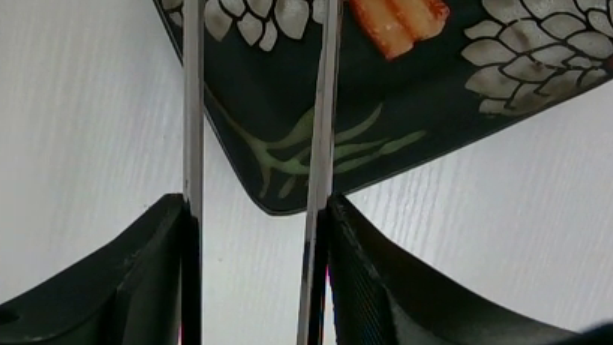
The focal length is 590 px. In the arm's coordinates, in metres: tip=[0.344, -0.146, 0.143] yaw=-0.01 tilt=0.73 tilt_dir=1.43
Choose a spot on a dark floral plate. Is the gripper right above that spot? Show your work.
Dark floral plate: at (496, 8)
Spot straight below the gripper: (230, 143)
Error right in the picture: about 0.121 m
Error up in the picture: about 0.056 m
Picture right, in the arm's axes = (cos(yaw), sin(yaw)) = (cos(-0.01), sin(-0.01)) = (1.000, -0.010)
Picture up, in the arm's axes = (-sin(yaw), cos(yaw)) = (0.010, 1.000)
Move = error right * picture right + error up * picture up = 0.121 * (1.000, -0.010) + 0.056 * (0.010, 1.000) = (0.122, 0.055) m
Goal = tip + move = (0.344, -0.146) + (0.122, 0.055) = (0.466, -0.091) m
Length of the move = sqrt(0.122^2 + 0.055^2) = 0.134 m
Lined up (within 0.02 m)? 0.134 >= 0.02, so no
